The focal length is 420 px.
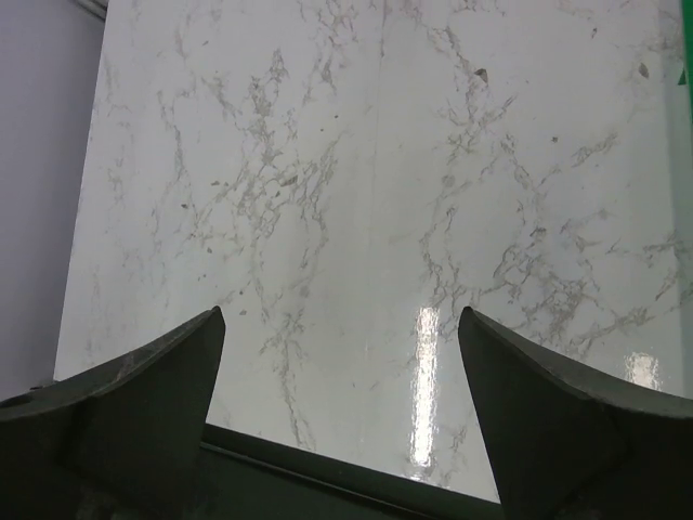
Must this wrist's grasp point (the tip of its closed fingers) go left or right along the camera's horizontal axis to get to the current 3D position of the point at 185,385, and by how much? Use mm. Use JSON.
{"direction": "left", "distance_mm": 41}

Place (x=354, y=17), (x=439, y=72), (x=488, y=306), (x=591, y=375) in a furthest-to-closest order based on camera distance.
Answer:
1. (x=354, y=17)
2. (x=439, y=72)
3. (x=488, y=306)
4. (x=591, y=375)

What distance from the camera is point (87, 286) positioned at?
69.5cm

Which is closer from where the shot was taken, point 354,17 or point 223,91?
point 354,17

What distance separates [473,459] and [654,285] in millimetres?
201

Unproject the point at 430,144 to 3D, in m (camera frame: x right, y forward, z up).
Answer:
(0.086, 0.422, 0.116)

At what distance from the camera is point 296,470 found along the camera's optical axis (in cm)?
45.1

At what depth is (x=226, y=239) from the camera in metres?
0.55

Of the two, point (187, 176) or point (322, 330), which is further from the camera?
point (187, 176)

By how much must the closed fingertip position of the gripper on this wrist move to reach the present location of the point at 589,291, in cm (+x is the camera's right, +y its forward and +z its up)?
(19.8, 18.7, -0.4)

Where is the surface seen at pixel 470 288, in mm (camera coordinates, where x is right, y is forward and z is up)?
(114, 383, -25)

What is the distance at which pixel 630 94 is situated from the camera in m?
0.34

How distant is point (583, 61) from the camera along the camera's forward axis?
36.1 cm

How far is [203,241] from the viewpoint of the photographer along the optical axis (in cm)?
56.9

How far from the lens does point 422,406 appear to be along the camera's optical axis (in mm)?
391

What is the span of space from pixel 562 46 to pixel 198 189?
0.46 metres

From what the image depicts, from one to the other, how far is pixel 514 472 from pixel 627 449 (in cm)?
4.8

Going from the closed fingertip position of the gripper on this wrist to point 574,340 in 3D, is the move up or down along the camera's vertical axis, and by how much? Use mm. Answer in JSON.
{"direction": "down", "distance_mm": 43}

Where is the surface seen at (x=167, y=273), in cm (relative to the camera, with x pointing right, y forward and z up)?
(-25.1, 59.7, -1.8)

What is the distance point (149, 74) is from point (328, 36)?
352 millimetres

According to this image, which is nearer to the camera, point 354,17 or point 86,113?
point 354,17

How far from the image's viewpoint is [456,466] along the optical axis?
0.37 metres

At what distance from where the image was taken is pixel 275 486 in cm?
45.6

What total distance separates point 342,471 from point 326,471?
20mm

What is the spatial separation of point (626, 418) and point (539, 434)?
3.1 cm

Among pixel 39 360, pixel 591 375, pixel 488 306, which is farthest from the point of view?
pixel 39 360

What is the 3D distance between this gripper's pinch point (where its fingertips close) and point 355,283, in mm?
295
